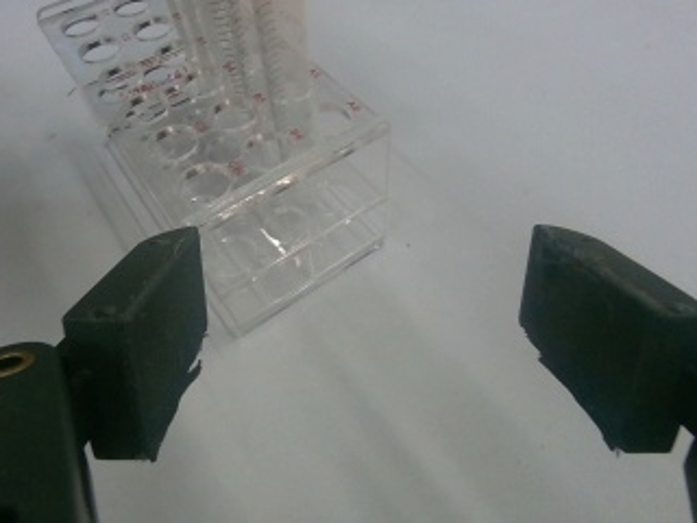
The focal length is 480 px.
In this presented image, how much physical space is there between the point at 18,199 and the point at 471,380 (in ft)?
0.790

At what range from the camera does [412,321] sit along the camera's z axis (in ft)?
0.656

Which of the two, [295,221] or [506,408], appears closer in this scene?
[506,408]

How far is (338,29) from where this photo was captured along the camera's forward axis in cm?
31.7

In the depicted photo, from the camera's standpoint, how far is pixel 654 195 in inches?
9.20

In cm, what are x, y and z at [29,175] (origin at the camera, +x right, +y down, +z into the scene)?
(-17.4, -4.7, 25.0)

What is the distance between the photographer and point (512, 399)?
18.1 cm

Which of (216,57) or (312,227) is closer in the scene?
(216,57)

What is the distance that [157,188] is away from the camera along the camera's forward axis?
0.156m

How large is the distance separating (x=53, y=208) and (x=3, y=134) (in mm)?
76

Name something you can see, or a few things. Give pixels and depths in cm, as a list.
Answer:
- rack (245, 164): 15.6 cm

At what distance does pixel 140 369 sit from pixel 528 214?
20.1cm

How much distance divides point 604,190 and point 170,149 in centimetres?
20.1

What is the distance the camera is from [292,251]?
21.8 centimetres

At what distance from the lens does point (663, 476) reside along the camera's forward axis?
166 mm

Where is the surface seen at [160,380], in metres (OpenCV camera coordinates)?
(-0.031, 0.020, 0.078)

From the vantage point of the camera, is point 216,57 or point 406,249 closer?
point 216,57

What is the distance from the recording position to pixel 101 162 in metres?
0.253
